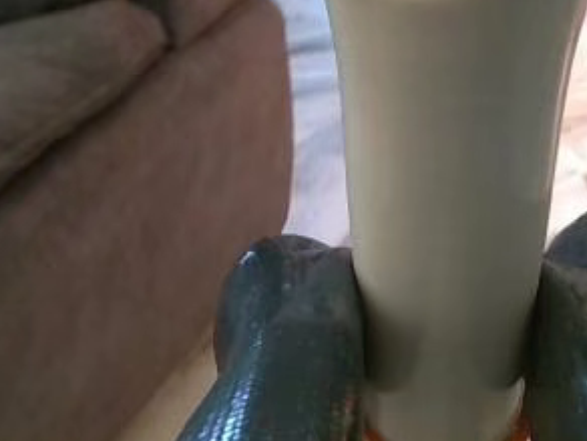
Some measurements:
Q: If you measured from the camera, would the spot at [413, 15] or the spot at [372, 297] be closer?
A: the spot at [413, 15]
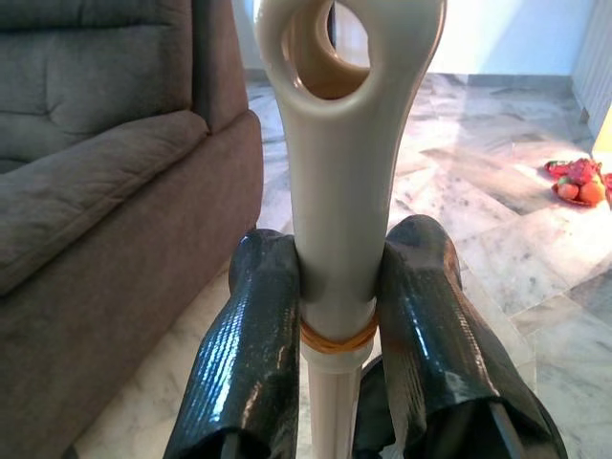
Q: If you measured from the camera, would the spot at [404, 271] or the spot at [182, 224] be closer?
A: the spot at [404, 271]
